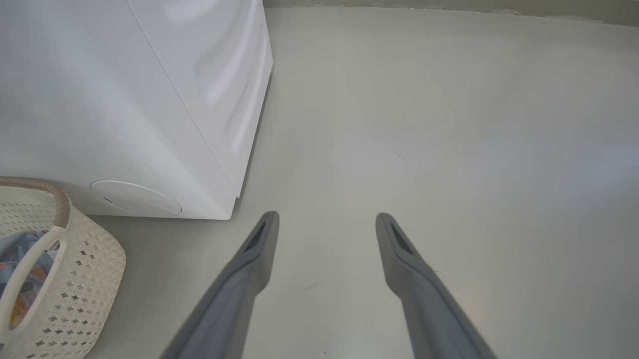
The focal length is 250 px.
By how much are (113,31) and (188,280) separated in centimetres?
29.9

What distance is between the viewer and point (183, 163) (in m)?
0.245

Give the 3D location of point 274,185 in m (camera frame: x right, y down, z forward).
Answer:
(-0.076, 0.009, 0.406)

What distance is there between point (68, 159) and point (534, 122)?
2.350ft

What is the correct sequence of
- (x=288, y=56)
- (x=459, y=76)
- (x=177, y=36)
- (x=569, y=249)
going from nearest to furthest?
(x=177, y=36), (x=569, y=249), (x=459, y=76), (x=288, y=56)

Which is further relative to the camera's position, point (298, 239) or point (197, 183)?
point (298, 239)

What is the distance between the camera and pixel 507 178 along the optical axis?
394 millimetres

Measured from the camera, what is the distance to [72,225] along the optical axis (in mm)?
251

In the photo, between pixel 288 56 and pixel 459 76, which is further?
pixel 288 56

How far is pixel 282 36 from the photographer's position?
665 mm

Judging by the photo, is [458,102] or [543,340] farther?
[458,102]

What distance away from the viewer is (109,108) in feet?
0.592

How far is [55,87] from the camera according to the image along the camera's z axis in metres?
0.163

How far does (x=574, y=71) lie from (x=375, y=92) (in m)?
0.491

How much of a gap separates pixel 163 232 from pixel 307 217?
22.3cm

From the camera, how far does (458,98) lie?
1.656 ft

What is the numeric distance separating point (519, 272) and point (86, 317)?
1.770ft

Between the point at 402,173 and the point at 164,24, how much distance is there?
1.187 feet

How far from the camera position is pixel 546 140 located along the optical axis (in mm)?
436

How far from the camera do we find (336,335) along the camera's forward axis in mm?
286

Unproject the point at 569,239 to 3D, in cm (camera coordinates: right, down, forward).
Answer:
(35.5, 8.4, 33.3)

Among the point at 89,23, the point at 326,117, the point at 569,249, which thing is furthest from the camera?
the point at 326,117

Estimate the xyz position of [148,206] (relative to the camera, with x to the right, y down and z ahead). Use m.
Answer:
(-0.235, 0.035, 0.328)
